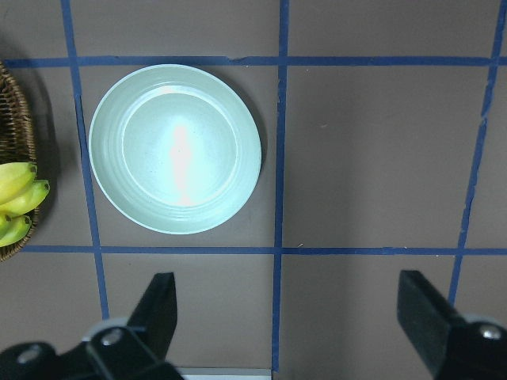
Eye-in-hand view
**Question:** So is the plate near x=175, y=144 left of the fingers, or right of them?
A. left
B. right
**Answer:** A

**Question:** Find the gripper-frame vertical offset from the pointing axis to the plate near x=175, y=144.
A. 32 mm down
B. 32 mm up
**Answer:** B

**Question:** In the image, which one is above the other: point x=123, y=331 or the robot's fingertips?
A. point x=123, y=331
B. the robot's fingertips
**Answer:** B

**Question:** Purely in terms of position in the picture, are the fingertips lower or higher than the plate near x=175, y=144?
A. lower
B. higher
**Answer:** A

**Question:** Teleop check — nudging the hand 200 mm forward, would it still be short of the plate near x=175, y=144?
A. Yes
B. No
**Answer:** A

